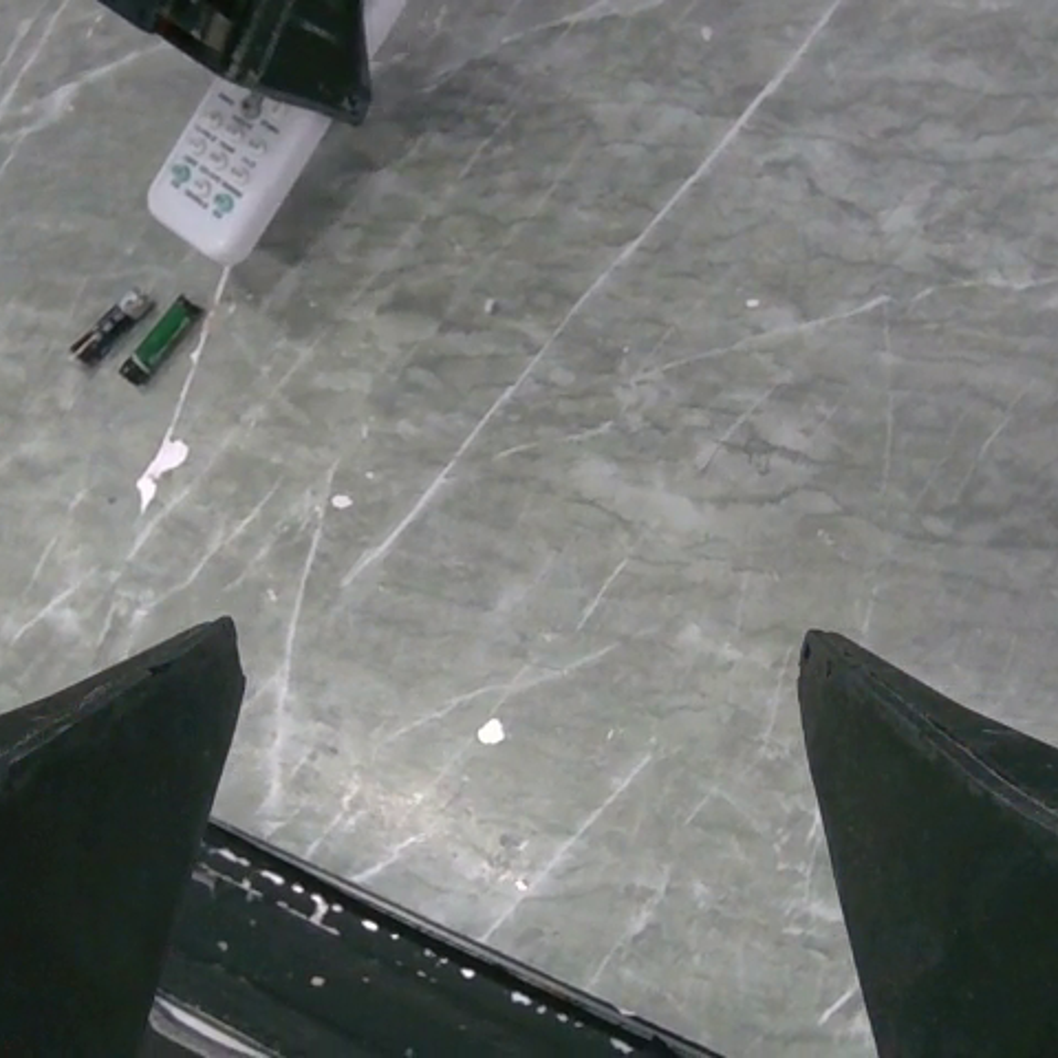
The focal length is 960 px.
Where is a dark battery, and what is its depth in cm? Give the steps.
Location: (139, 364)
Edge pixels: (130, 380), (192, 303)
Size in the image = sqrt((192 - 130)^2 + (380 - 303)^2) = 99 px
Actual size: about 4.1 cm
Depth = focal length * actual size / size in the image = 960 * 4.1 / 99 = 39.8 cm
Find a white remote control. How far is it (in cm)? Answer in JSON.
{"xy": [250, 137], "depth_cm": 34.7}
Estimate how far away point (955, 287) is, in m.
0.329
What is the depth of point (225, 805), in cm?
37.2
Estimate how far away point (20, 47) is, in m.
0.435
